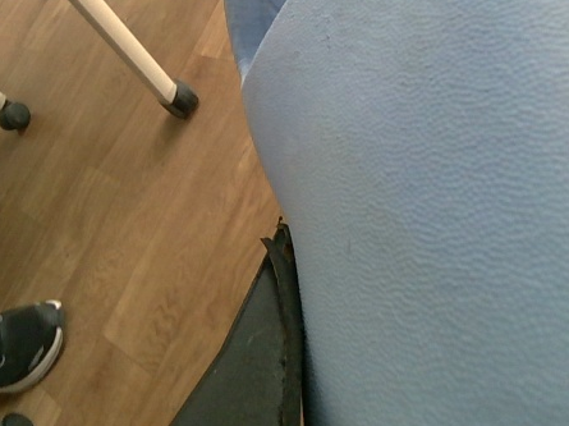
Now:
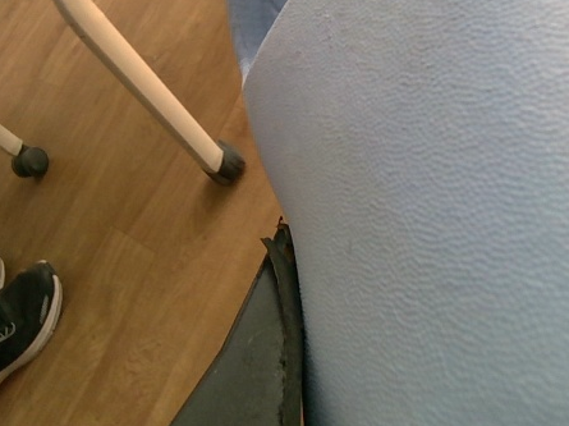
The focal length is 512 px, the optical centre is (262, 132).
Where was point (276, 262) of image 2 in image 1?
on the gripper
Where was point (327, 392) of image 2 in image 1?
on the gripper
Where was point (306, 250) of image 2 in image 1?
on the gripper
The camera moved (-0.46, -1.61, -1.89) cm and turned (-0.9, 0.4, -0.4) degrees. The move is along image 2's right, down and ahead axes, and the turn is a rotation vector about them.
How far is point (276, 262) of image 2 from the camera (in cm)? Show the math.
In image 1: it moves with the camera, so can't triangulate
Depth ≈ 7.7 cm
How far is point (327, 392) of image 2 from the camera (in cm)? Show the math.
In image 1: it moves with the camera, so can't triangulate
Depth ≈ 6.7 cm
